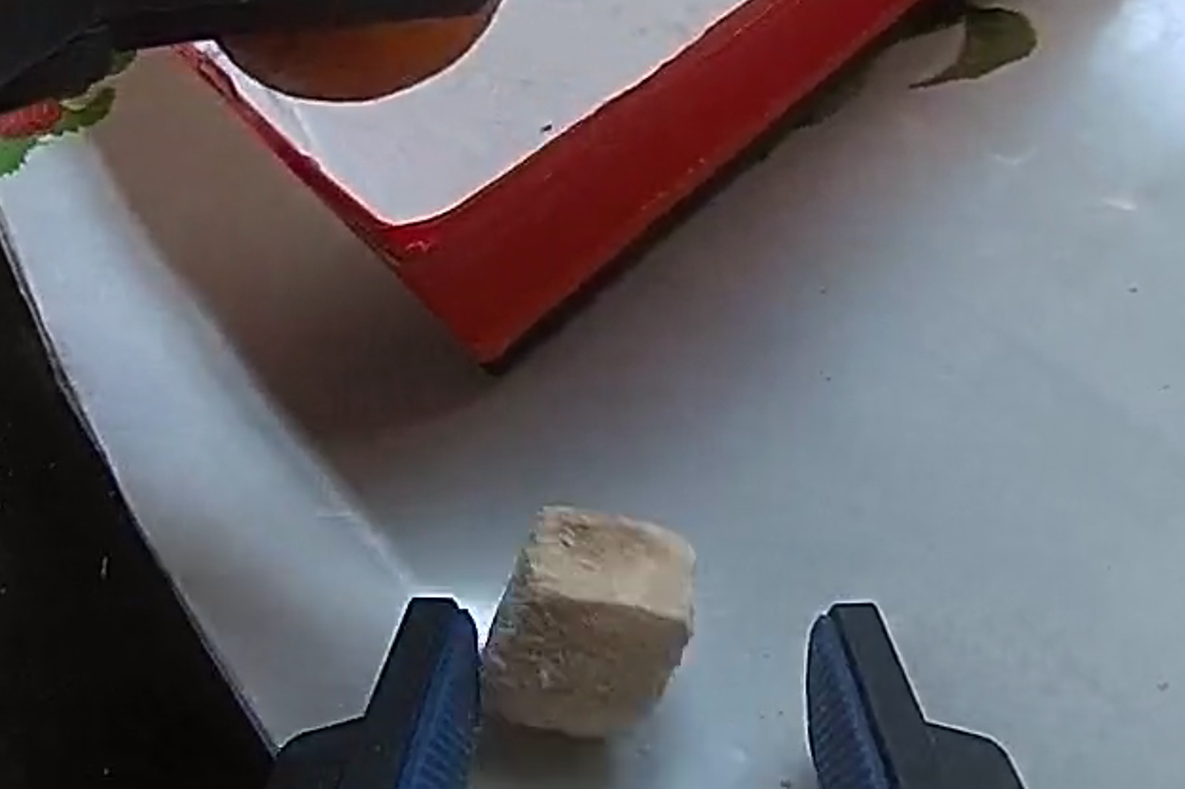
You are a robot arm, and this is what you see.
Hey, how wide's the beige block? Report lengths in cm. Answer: 1.9 cm
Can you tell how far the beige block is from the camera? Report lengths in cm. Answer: 11.6 cm
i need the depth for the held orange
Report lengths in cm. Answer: 11.3 cm
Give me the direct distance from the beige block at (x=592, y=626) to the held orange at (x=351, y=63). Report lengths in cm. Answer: 6.2 cm
